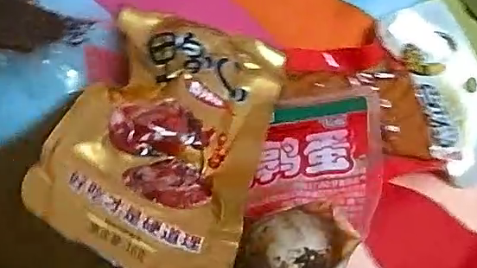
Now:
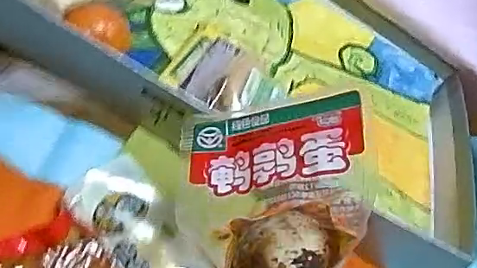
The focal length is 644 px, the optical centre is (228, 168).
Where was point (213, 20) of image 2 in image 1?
out of view
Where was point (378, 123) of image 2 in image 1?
out of view
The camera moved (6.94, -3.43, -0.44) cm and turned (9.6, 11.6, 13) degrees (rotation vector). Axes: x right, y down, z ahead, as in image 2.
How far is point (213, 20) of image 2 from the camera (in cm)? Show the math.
Match in image 1: out of view, so can't triangulate
Estimated depth ≈ 43.6 cm
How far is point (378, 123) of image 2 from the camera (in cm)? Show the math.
Match in image 1: out of view, so can't triangulate
Estimated depth ≈ 44.8 cm
